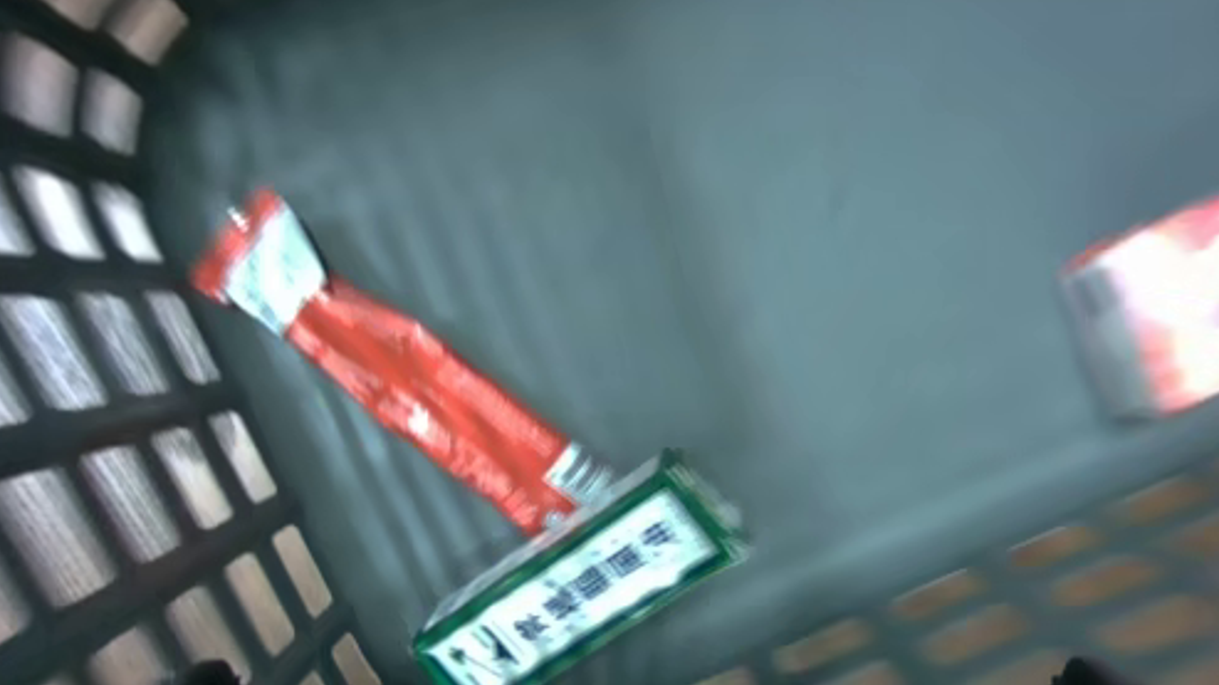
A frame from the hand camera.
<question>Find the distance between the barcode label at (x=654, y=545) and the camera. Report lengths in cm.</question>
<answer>approx. 21.8 centimeters</answer>
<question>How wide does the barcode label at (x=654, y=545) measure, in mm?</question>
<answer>approx. 22 millimeters</answer>
